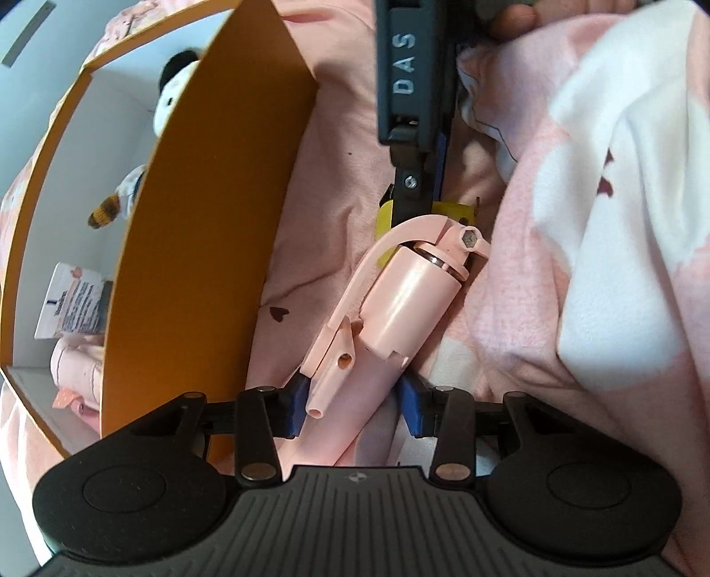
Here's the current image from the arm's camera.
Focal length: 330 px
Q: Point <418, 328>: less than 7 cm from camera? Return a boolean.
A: False
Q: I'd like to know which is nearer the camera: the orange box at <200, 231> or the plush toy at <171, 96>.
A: The orange box.
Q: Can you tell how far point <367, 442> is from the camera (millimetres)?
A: Approx. 147 mm.
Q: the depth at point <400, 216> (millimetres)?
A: Approx. 144 mm.
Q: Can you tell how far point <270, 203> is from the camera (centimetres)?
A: Approx. 19.8 cm.
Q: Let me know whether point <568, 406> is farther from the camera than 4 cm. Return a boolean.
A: True
